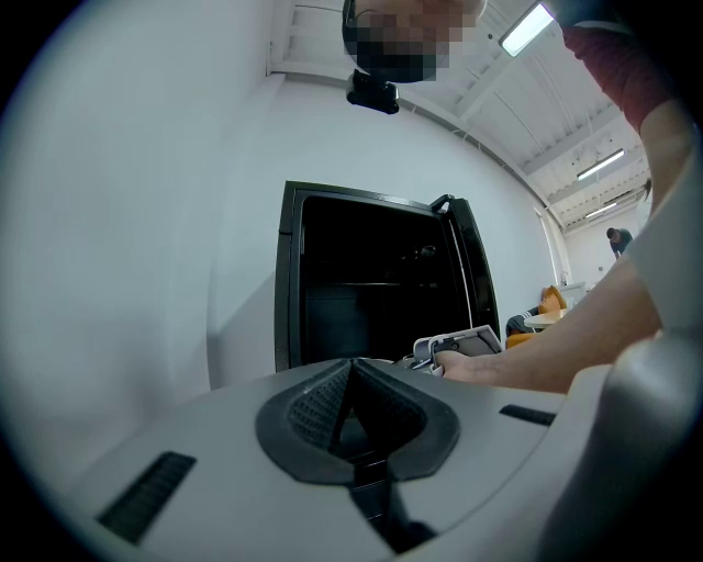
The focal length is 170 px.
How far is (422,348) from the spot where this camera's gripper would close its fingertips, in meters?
0.14

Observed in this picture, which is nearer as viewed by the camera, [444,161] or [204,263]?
[204,263]

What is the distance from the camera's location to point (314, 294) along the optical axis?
1.903 feet

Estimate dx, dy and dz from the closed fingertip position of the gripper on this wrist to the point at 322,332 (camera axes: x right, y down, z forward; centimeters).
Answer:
(-11.2, 13.3, 45.5)

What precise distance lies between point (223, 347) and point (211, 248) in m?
0.36

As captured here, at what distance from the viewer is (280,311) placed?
0.23 meters

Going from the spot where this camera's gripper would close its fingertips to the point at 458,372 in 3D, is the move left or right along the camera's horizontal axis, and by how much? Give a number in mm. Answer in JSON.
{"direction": "right", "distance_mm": 120}

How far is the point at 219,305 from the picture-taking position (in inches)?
18.62

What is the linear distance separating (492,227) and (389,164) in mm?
936

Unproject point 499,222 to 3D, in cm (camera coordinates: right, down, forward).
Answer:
(124.3, -48.4, 108.6)

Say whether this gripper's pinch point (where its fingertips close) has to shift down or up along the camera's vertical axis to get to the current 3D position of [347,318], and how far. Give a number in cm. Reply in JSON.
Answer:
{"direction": "down", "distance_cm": 9.1}

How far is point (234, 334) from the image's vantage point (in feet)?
1.54

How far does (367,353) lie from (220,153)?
111.8 centimetres

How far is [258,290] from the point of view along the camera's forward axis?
523mm

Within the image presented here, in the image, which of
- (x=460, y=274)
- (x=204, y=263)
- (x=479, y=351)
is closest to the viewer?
(x=479, y=351)

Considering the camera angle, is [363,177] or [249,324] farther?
[363,177]

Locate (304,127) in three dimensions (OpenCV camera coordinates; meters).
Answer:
(-0.265, -0.857, 0.722)

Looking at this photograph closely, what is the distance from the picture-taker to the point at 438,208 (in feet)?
1.28

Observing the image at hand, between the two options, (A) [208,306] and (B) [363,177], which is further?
(B) [363,177]

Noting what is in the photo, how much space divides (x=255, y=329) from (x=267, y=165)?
2.311 ft

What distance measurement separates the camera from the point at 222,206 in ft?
1.76

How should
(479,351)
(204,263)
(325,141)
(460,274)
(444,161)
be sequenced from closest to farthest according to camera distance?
(479,351)
(460,274)
(204,263)
(325,141)
(444,161)

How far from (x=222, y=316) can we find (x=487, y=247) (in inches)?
58.55

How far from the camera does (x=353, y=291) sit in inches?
24.35

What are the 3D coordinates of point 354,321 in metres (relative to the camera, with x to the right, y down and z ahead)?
(0.009, 0.154, 0.601)

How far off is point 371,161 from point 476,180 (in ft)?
3.42

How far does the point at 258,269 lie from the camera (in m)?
0.54
